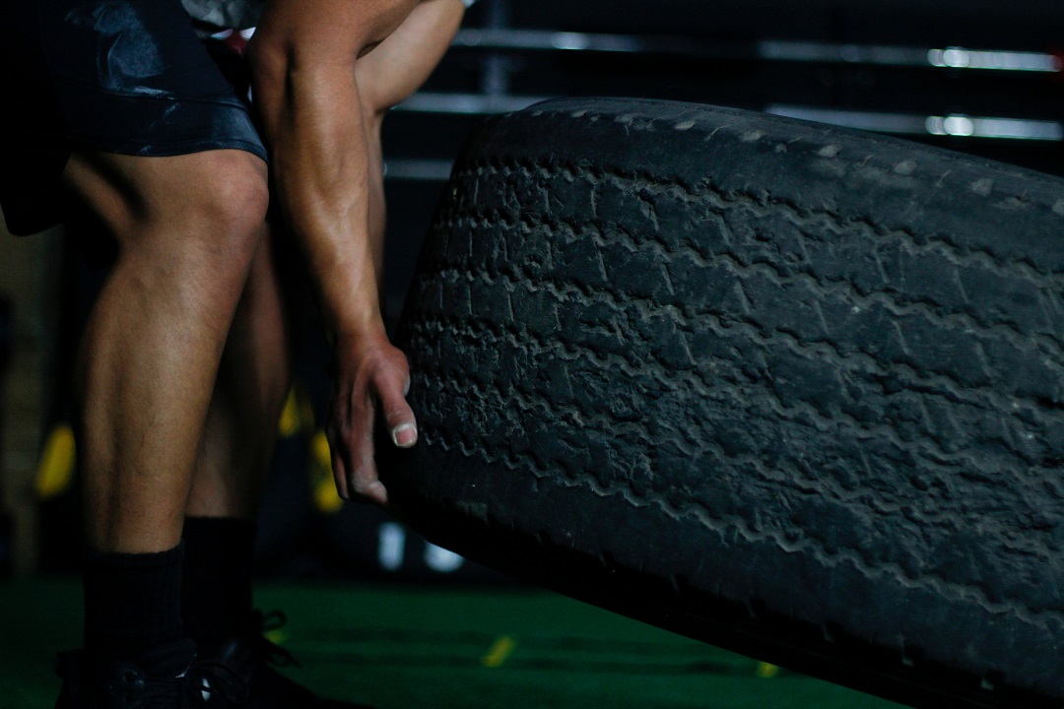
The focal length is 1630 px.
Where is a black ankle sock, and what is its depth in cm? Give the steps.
Position in the image: (217, 578)
Edge pixels: (209, 653), (222, 518)
Apparent size = √((222 - 209)² + (653 - 518)²) = 136 px
Real size ≈ 12.0 cm
Depth = focal length × real size / apparent size = 1630 × 12.0 / 136 = 143.8 cm
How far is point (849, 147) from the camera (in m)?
1.06
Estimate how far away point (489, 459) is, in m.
1.13
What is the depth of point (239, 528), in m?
1.49
